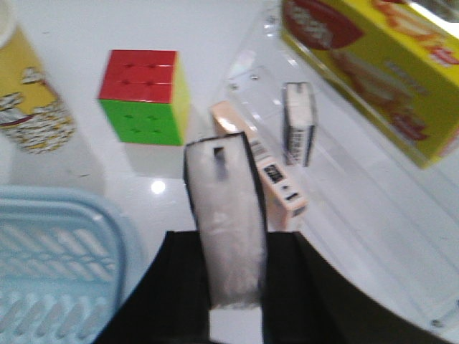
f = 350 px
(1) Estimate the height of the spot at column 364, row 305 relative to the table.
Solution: 32 cm
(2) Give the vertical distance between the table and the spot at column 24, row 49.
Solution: 15 cm
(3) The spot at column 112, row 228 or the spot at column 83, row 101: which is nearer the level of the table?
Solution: The spot at column 83, row 101
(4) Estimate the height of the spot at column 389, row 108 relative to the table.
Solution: 18 cm
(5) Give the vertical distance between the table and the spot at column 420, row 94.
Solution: 21 cm
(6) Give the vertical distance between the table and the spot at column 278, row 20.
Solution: 17 cm
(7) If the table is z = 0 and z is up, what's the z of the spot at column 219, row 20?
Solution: 0 cm
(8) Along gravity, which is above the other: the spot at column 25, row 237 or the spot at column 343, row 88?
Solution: The spot at column 343, row 88
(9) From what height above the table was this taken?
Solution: 40 cm
